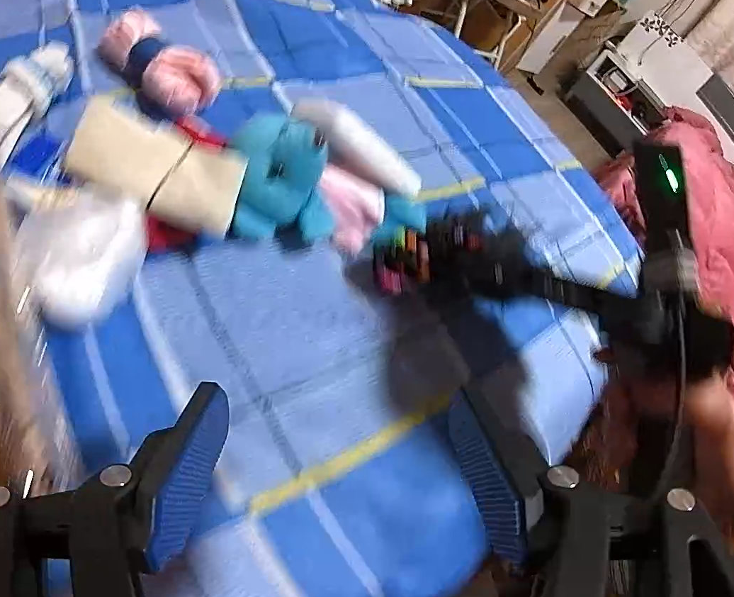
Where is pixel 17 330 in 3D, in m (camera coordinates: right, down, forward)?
(-0.111, 0.012, 0.107)

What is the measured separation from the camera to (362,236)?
296 mm

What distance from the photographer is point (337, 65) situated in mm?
405

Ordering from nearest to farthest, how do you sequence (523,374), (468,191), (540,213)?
(523,374) < (468,191) < (540,213)

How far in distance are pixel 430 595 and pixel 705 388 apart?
186mm

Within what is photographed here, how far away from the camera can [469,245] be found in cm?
26.5

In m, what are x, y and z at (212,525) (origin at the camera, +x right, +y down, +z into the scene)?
(-0.070, 0.108, 0.176)

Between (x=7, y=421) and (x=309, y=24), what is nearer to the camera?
(x=7, y=421)

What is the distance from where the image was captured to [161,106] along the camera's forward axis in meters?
0.28

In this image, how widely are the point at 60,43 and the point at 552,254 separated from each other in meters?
0.52

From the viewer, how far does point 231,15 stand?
0.37 metres

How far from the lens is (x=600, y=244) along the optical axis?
0.48m

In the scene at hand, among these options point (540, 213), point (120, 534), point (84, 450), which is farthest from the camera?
point (540, 213)

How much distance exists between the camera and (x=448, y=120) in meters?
0.45

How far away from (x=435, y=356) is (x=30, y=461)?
24.4 cm

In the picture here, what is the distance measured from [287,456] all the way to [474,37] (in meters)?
2.06

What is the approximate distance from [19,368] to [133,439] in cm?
9.0

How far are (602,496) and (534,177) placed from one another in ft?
1.56

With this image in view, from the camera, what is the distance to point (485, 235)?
280 mm

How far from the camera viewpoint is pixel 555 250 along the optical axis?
0.42 meters

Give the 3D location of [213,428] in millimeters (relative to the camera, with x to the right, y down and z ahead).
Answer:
(-39, 34, 103)

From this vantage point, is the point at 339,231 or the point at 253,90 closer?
the point at 339,231

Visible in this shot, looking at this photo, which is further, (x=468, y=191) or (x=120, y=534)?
(x=468, y=191)
